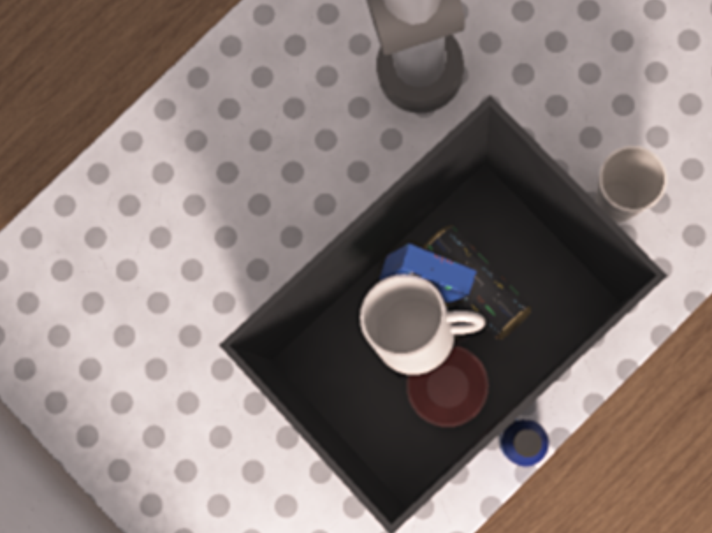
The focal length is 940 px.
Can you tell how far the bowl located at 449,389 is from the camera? It's roughly 44.8 in from the lens.
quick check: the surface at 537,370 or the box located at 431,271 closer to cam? Closer: the box located at 431,271
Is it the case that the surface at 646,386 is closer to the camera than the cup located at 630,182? No.
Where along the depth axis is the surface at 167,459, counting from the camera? Maybe 46.0 in.
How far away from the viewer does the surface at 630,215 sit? The camera is 42.6 in from the surface at 630,215.
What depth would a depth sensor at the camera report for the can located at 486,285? The camera is 39.9 in from the can located at 486,285.
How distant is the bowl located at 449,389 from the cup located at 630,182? Estimated: 13.4 in.
